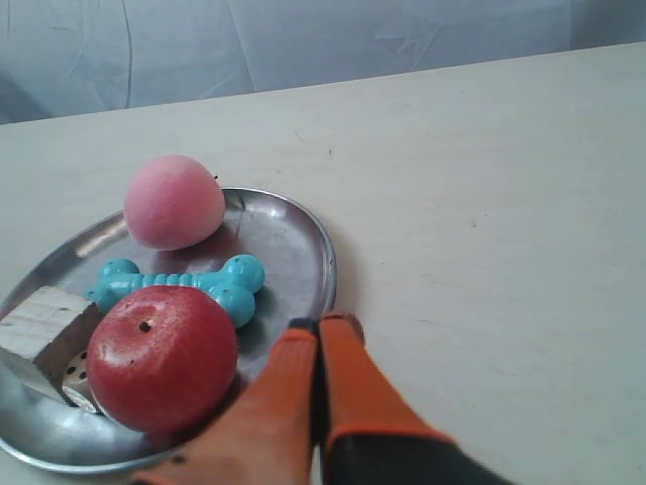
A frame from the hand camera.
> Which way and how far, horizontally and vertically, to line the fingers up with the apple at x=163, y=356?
Left by 7.5 cm, down by 7.4 cm.
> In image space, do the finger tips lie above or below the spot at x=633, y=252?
Below.
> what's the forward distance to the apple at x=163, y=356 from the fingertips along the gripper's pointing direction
10.5 cm.
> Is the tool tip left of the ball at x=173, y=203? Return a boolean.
False
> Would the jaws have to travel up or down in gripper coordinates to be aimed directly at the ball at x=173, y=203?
Down.
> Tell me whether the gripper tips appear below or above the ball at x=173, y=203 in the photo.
Below.
